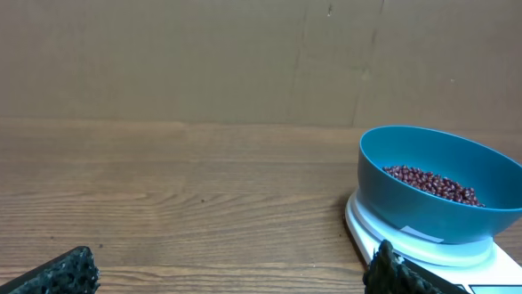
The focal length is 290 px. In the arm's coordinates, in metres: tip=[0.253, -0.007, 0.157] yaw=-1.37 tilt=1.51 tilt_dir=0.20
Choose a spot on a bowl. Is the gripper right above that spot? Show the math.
Bowl: pixel (447, 222)
Spot straight below the gripper: below the image
Offset right in the image ≈ 0.193 m
Offset up in the image ≈ 0.130 m
Image right, in the arm's axes = (cos(yaw), sin(yaw)) = (cos(-1.37), sin(-1.37)) = (0.199, -0.980)
Image up, in the arm's axes = (-sin(yaw), cos(yaw)) = (0.980, 0.199)
Move = offset right * image right + offset up * image up = 0.193 * (0.199, -0.980) + 0.130 * (0.980, 0.199) = (0.166, -0.163) m
New position = tip + move = (0.253, -0.007) + (0.166, -0.163) = (0.419, -0.170) m
Length of the move = sqrt(0.166^2 + (-0.163)^2) = 0.233 m
Lined up (within 0.02 m)? 0.233 >= 0.02, so no
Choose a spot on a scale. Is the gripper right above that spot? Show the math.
Scale: pixel (475, 265)
Spot straight below the gripper: below the image
Offset right in the image ≈ 0.243 m
Offset up in the image ≈ 0.129 m
Image right, in the arm's axes = (cos(yaw), sin(yaw)) = (cos(-1.37), sin(-1.37)) = (0.199, -0.980)
Image up, in the arm's axes = (-sin(yaw), cos(yaw)) = (0.980, 0.199)
Move = offset right * image right + offset up * image up = 0.243 * (0.199, -0.980) + 0.129 * (0.980, 0.199) = (0.175, -0.212) m
New position = tip + move = (0.253, -0.007) + (0.175, -0.212) = (0.428, -0.219) m
Length of the move = sqrt(0.175^2 + (-0.212)^2) = 0.275 m
Lined up (within 0.02 m)? 0.275 >= 0.02, so no
